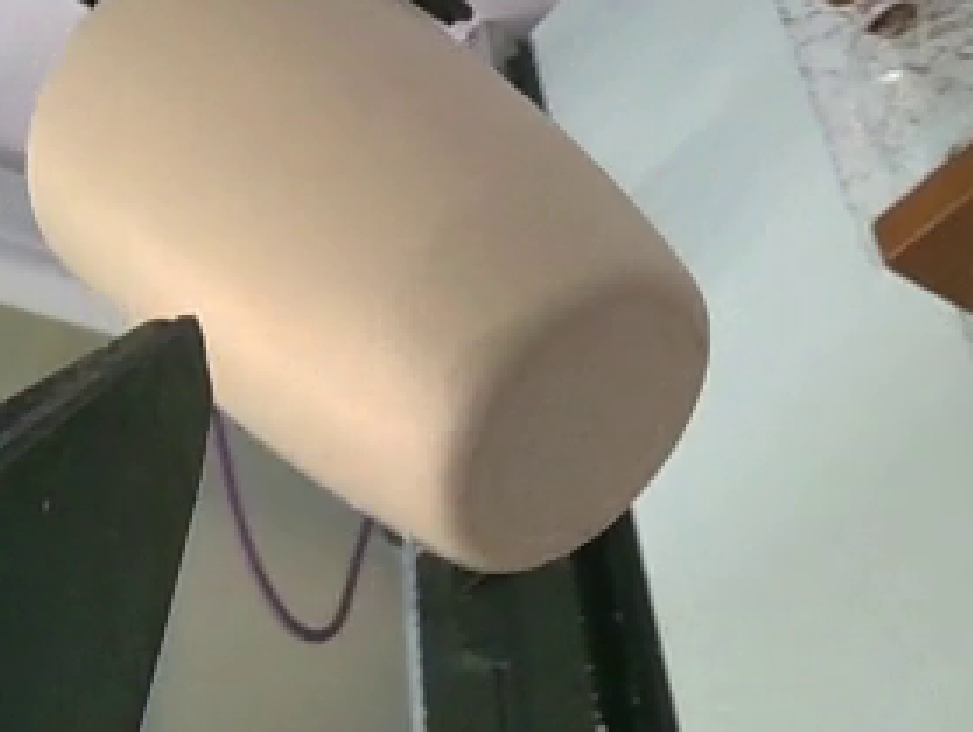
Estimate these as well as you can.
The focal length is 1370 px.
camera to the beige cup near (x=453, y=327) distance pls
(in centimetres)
I'd say 18.2 cm.

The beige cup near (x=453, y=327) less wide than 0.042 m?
no

